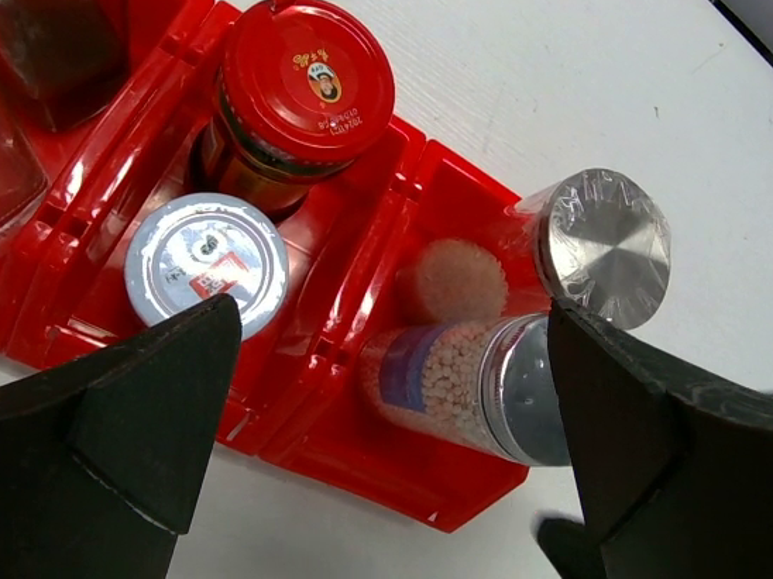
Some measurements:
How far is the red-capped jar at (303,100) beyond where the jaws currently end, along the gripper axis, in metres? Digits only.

0.085

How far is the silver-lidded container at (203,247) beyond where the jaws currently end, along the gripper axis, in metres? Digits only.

0.053

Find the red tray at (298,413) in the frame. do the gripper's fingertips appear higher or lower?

higher

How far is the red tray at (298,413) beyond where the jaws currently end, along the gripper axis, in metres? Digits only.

0.019

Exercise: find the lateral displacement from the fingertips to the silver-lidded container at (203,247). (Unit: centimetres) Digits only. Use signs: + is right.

-7.5

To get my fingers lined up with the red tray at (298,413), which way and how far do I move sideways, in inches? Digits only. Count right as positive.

-1.8

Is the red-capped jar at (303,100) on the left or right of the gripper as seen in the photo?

left

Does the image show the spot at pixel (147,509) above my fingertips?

no

